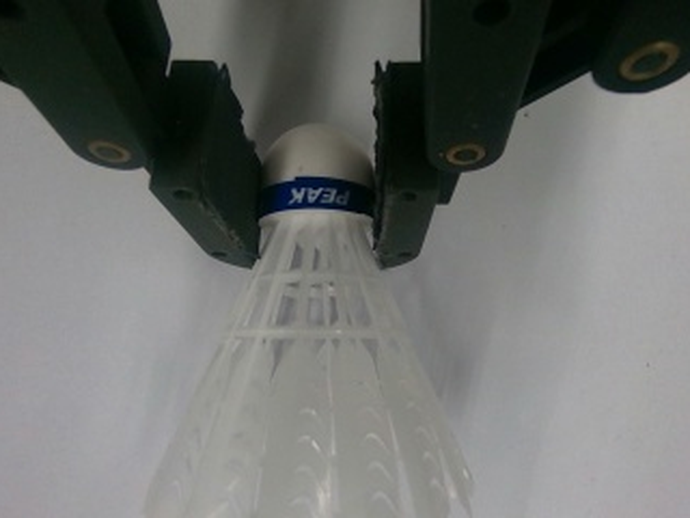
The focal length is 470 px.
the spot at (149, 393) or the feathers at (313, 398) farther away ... spot at (149, 393)
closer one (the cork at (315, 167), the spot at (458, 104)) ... spot at (458, 104)
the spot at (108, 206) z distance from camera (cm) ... 11.9
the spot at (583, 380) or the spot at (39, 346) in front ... spot at (39, 346)
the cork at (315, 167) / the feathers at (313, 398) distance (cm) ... 4.1
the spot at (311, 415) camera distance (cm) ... 7.1
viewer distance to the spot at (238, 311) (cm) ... 8.3
